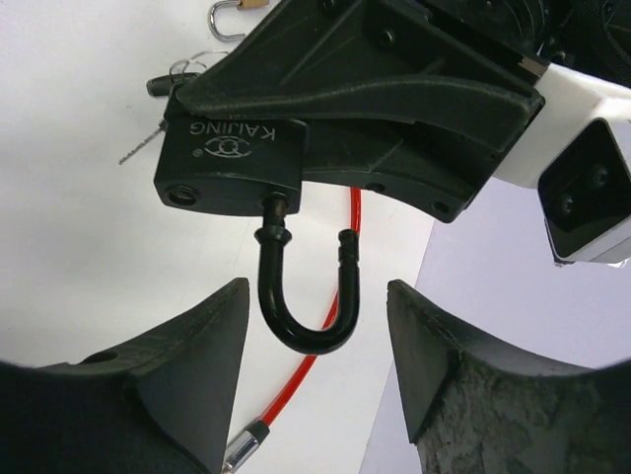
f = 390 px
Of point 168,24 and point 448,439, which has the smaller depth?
point 448,439
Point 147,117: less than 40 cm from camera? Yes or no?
yes
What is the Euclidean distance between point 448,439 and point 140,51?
31.2 cm
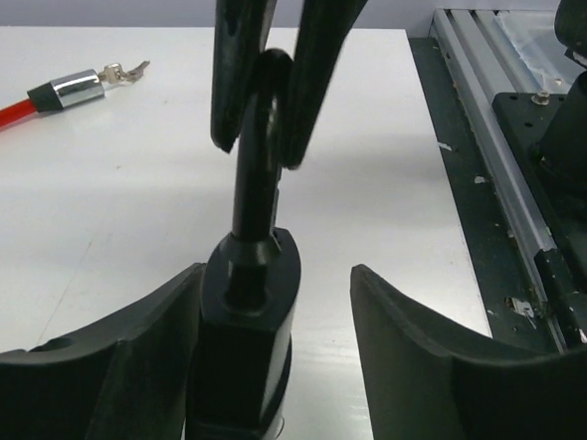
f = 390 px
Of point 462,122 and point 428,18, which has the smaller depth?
point 462,122
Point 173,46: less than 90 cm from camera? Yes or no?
yes
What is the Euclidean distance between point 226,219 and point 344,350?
11.5 cm
